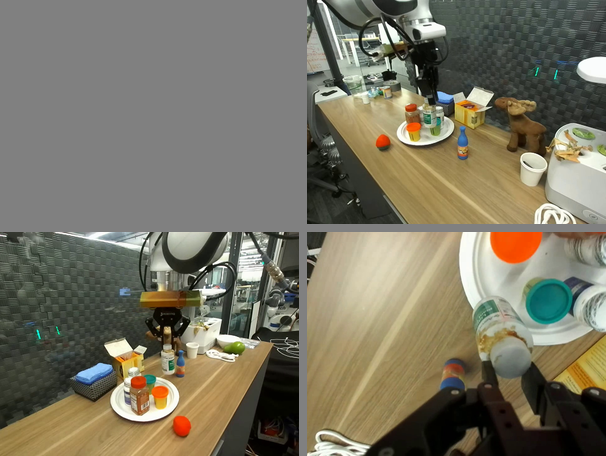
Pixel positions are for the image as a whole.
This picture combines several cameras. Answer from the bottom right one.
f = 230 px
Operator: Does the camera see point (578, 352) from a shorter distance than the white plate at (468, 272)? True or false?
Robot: false
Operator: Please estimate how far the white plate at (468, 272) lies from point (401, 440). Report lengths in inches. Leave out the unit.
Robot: 9.1
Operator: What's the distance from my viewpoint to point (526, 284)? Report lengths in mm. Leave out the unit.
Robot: 295
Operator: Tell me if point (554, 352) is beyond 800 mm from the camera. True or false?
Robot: false
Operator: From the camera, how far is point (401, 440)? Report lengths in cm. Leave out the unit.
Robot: 8.8
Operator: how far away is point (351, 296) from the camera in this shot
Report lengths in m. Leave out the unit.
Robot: 0.320
